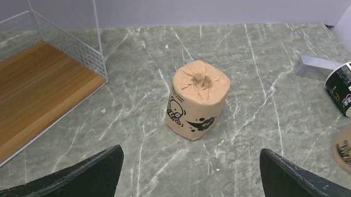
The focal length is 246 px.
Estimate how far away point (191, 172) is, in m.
0.457
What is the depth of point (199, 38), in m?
0.692
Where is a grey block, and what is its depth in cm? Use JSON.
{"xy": [317, 66], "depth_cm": 64.9}
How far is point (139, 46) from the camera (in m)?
0.623
